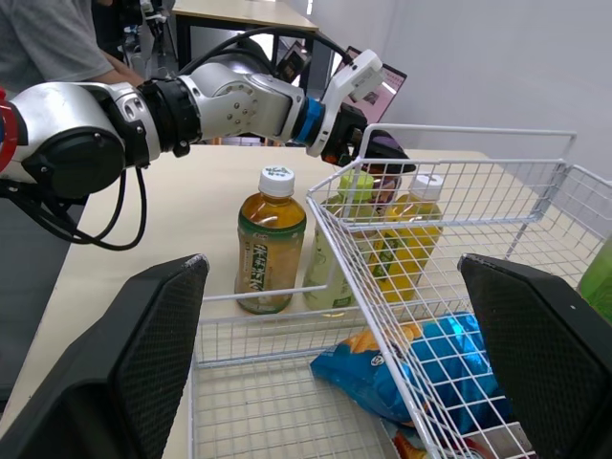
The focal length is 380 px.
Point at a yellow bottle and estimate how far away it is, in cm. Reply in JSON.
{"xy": [403, 252], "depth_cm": 35.0}
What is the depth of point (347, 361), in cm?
27.0
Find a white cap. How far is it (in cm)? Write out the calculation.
Position in the image: (277, 179)
Opposite edges: (259, 181), (294, 181)
Apparent size = 294 - 259 = 35 px
Physical size ~ 2.8 cm
Depth = focal length * physical size / apparent size = 380 * 2.8 / 35 = 30.4 cm
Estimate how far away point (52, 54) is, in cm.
84.6
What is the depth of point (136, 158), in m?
0.30
